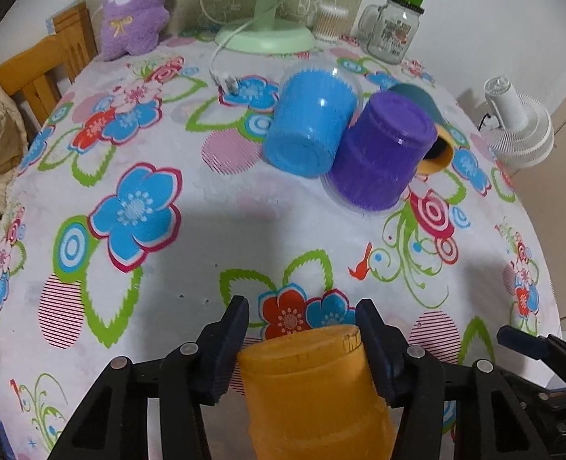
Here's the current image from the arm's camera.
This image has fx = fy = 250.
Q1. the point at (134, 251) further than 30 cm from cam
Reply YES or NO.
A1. NO

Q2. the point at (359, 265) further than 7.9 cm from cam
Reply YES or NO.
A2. YES

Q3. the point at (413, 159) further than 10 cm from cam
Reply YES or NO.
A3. YES

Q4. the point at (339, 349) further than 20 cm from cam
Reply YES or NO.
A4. NO

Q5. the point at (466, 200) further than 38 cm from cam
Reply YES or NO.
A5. NO

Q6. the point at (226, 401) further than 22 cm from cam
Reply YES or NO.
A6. NO

